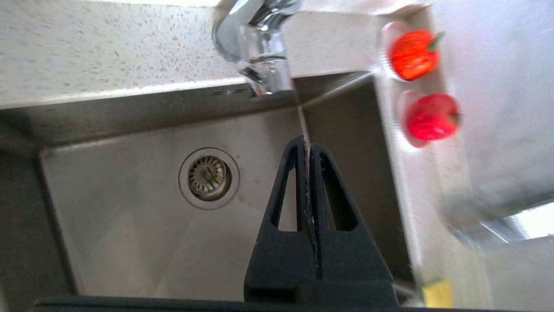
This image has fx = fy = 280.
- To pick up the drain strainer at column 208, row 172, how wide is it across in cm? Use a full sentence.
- From the image, the width of the drain strainer at column 208, row 172 is estimated at 11.5 cm.
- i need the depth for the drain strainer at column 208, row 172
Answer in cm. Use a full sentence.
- The drain strainer at column 208, row 172 is at a depth of 53.6 cm.
